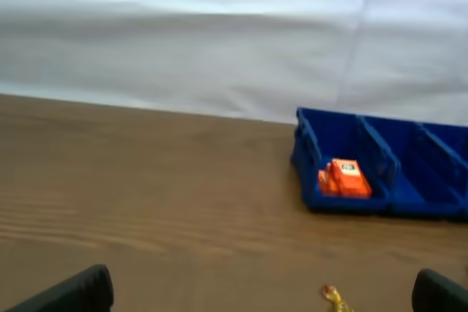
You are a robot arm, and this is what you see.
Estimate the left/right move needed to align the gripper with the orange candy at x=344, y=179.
9.2 cm to the right
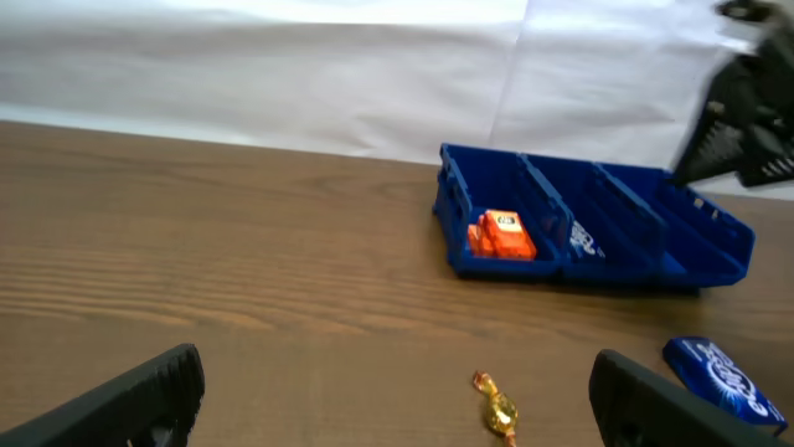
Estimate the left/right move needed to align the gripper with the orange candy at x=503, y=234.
9.4 cm to the right
